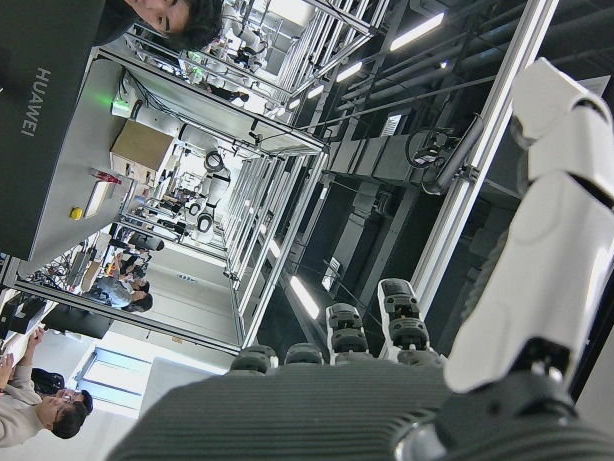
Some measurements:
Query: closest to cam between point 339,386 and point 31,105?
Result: Of point 339,386 and point 31,105, nearest the camera position is point 339,386.
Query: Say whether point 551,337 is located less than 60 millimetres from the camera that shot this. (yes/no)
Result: no
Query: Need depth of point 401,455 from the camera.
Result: The image puts point 401,455 at a depth of 93 millimetres.
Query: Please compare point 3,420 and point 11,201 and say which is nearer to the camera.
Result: Looking at point 3,420 and point 11,201, what sits nearer the lens is point 11,201.
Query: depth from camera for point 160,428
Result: Looking through the camera, point 160,428 is about 99 millimetres away.
